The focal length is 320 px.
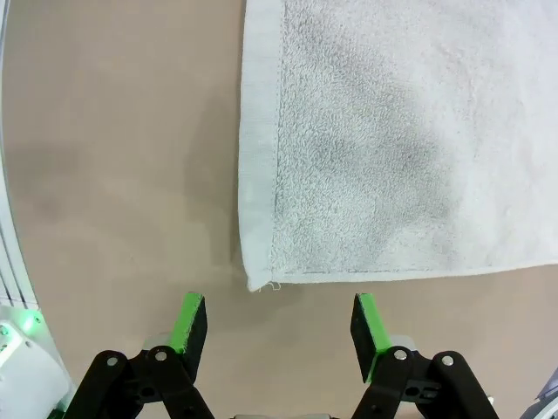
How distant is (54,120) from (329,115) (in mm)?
142

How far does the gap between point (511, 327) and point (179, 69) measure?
0.322 m

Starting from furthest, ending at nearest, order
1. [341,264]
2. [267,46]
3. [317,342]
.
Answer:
[317,342]
[341,264]
[267,46]

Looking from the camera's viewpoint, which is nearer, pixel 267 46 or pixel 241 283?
pixel 267 46

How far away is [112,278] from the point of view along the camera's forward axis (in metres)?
0.165

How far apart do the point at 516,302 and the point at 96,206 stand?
316 mm

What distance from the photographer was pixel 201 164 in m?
0.148

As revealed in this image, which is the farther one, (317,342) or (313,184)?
(317,342)

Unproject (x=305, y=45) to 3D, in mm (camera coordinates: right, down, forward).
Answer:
(12, -79, 132)

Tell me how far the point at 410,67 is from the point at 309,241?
0.106 m

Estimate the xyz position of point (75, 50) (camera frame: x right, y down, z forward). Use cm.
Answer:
(-10.2, -8.3, 11.9)

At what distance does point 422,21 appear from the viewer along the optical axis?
0.427ft

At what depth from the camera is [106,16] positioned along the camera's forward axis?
0.378ft

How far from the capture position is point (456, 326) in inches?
8.16

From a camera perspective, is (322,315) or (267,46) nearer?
(267,46)

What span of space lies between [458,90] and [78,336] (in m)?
0.284

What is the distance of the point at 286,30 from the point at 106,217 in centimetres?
13.1

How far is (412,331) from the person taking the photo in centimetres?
20.1

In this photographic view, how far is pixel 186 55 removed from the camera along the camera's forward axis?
5.06 inches

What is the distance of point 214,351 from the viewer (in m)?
0.190

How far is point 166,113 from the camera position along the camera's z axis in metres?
0.137

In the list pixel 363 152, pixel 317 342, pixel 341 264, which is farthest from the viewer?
pixel 317 342

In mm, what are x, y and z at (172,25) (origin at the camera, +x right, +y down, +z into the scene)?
(-50, -88, 122)
